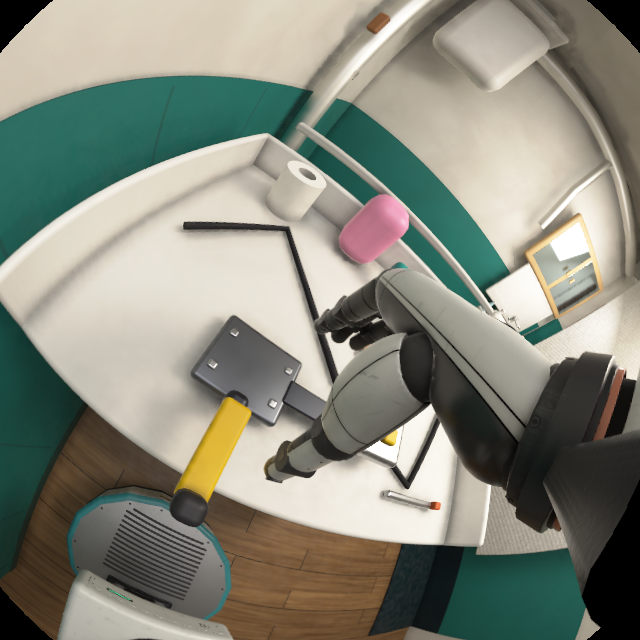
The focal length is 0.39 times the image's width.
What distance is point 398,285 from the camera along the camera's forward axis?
0.136 m

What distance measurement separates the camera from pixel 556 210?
3.491ft

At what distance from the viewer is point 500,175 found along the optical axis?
1.220 meters

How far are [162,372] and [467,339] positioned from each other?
35.2cm

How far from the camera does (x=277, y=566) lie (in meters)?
0.819

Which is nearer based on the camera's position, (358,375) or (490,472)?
(490,472)

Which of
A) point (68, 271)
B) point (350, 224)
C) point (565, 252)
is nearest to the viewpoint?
point (68, 271)

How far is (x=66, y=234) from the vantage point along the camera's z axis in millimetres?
197

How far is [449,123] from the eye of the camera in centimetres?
112.7

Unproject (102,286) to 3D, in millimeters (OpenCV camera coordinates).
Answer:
(-333, -51, 281)

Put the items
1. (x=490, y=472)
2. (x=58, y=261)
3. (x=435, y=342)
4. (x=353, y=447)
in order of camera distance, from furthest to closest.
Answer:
1. (x=58, y=261)
2. (x=353, y=447)
3. (x=435, y=342)
4. (x=490, y=472)

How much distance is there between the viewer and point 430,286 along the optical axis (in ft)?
0.388

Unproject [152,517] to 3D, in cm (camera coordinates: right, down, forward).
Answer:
(-57.0, 67.2, 52.8)

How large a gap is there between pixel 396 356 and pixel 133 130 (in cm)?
53.6

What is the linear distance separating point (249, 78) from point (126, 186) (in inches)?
17.81

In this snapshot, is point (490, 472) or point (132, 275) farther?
point (132, 275)

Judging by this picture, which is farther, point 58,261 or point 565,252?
point 565,252

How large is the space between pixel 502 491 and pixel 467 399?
2.051m

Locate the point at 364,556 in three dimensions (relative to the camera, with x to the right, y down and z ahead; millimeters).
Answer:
(278, 1480, 1059)

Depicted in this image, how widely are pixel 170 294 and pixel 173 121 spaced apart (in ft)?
1.232

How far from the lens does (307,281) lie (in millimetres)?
516

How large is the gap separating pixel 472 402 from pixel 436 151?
184.8 cm

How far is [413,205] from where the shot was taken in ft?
5.366
